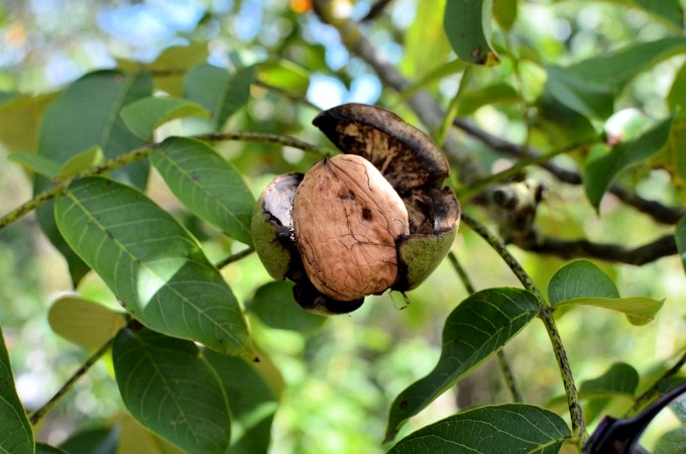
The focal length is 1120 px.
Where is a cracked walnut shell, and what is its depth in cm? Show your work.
Position in the image: (348, 227)
Endpoints: (340, 154), (357, 298)
Apparent size = sqrt((357 - 340)^2 + (298 - 154)^2) = 145 px
Actual size: about 3.7 cm
Distance = focal length * actual size / apparent size = 1120 * 3.7 / 145 = 28.6 cm
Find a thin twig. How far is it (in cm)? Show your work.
Position in the image: (499, 352)
Endpoints: (451, 251), (520, 401)
Apparent size = sqrt((520 - 451)^2 + (401 - 251)^2) = 165 px
Actual size: about 5.1 cm
Distance = focal length * actual size / apparent size = 1120 * 5.1 / 165 = 34.6 cm
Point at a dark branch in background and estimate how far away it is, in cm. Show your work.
Position in the image: (508, 147)
Endpoints: (315, 8), (654, 259)
Apparent size = sqrt((654 - 315)^2 + (259 - 8)^2) = 422 px
Actual size: about 17.7 cm
Distance = focal length * actual size / apparent size = 1120 * 17.7 / 422 = 47.0 cm
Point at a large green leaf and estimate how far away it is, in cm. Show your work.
Position in the image: (90, 131)
Endpoints: (72, 278), (110, 71)
Apparent size = sqrt((110 - 72)^2 + (278 - 71)^2) = 210 px
Actual size: about 7.6 cm
Distance = focal length * actual size / apparent size = 1120 * 7.6 / 210 = 40.5 cm
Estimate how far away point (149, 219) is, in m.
0.321
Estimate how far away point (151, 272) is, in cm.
31.3
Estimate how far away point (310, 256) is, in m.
0.283
